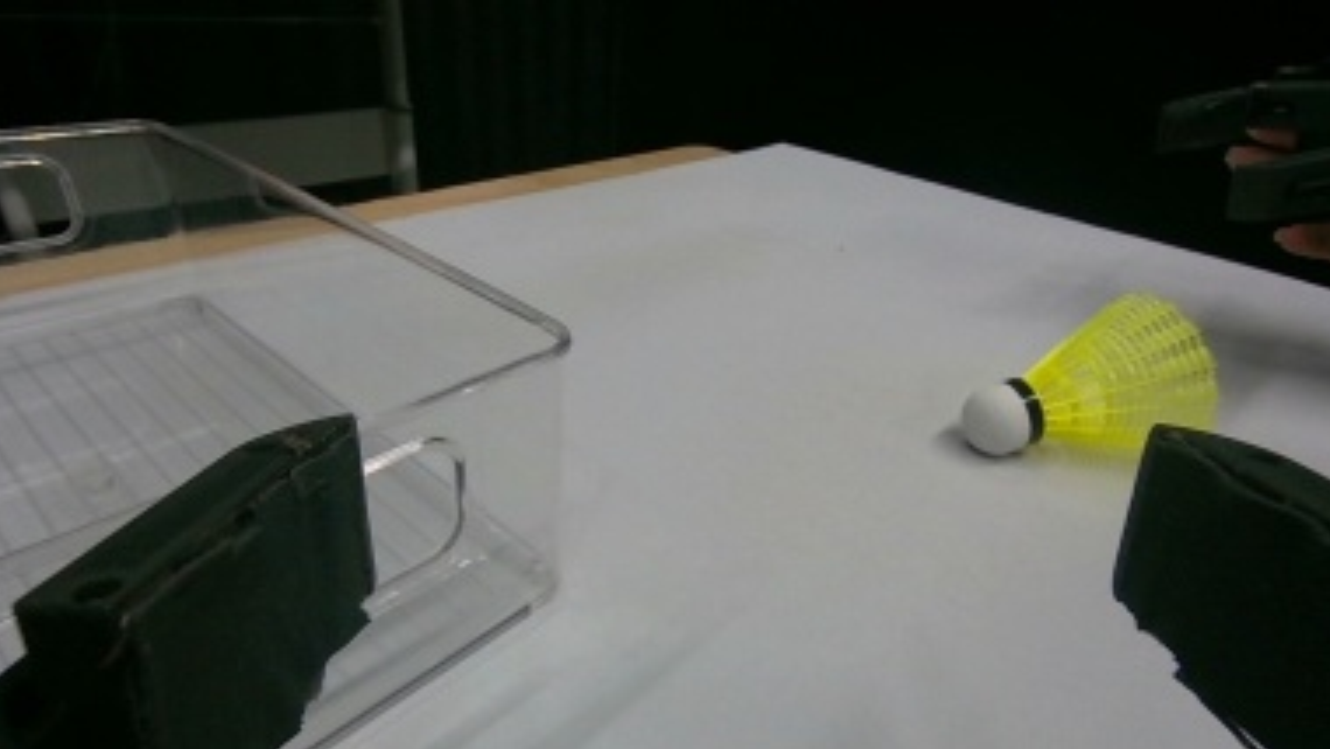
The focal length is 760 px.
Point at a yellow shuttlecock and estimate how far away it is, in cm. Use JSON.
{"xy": [1121, 379], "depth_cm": 27.7}
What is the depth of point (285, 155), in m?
1.435
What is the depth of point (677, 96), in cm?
130.9
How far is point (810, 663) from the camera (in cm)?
20.0
